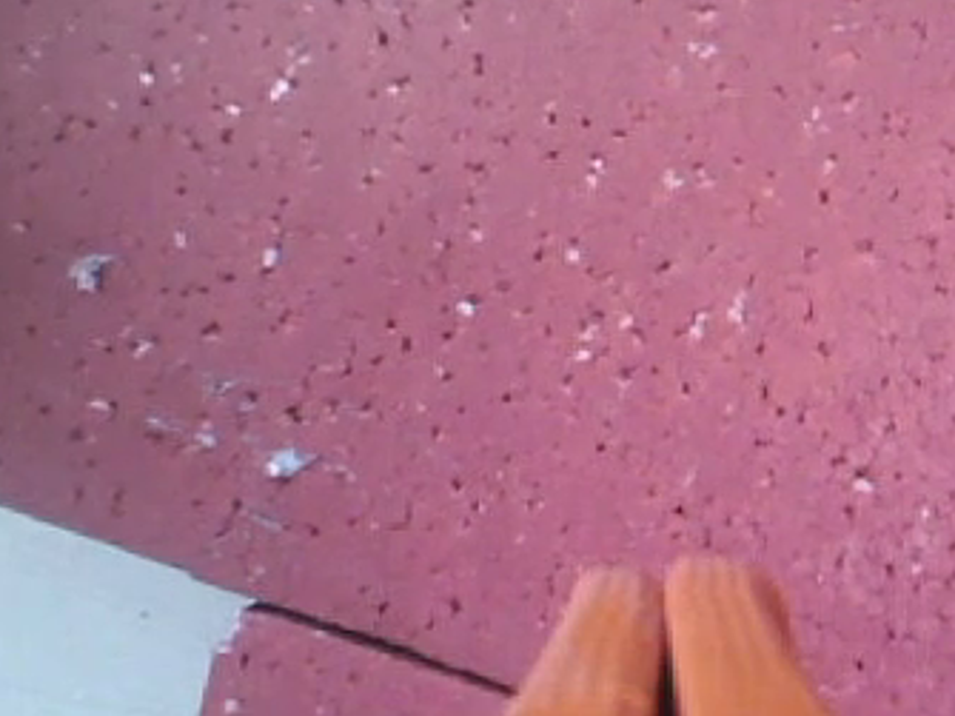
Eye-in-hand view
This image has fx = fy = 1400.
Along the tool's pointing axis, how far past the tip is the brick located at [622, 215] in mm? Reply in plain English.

The along-axis distance from the fingertips to the brick located at [622, 215] works out to 95 mm.

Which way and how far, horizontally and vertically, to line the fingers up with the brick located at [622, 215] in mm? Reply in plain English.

To line the gripper up with the brick located at [622, 215], it should move 6 mm left and 11 mm up.

